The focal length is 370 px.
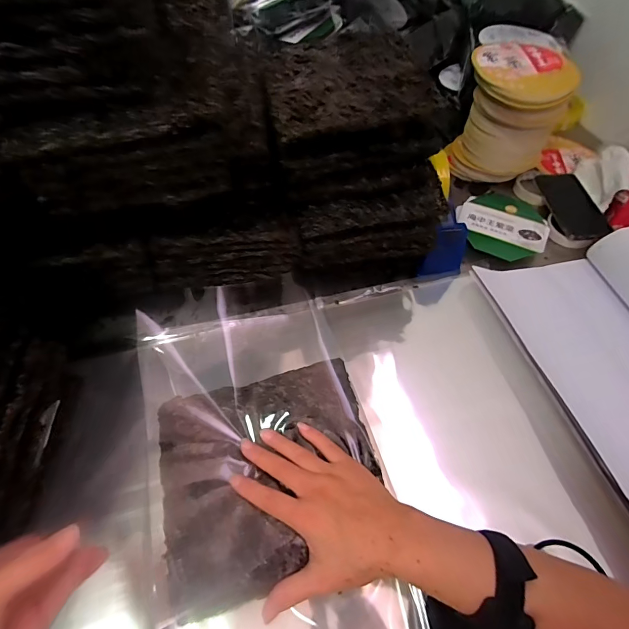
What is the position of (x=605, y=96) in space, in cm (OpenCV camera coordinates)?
(61.8, -46.3, 79.2)

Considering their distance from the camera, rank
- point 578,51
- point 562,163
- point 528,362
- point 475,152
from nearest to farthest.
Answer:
point 528,362
point 475,152
point 562,163
point 578,51

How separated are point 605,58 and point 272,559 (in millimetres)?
1102

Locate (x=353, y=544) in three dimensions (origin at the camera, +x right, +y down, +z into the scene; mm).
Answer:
(31, 183, 297)

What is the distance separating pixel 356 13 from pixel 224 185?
649 mm

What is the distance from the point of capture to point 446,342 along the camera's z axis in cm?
60.5

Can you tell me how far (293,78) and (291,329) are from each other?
330 mm

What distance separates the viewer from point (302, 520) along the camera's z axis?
12.29 inches

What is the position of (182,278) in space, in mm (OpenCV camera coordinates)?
(-173, -47, 490)

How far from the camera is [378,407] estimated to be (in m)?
0.66

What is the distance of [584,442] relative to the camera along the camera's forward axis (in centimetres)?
40.6

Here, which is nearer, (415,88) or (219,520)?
(219,520)

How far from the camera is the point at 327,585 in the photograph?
0.29 metres

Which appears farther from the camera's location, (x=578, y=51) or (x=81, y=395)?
(x=578, y=51)

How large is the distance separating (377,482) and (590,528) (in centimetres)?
28.3

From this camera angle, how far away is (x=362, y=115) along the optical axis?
38.3cm

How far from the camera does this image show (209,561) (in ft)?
1.01

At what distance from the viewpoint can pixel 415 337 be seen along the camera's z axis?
25.37 inches

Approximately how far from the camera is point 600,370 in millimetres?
493

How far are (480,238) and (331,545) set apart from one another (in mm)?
510

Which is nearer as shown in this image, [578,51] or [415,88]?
[415,88]

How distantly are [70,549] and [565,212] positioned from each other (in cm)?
85.9

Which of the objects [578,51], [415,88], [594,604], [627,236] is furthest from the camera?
[578,51]
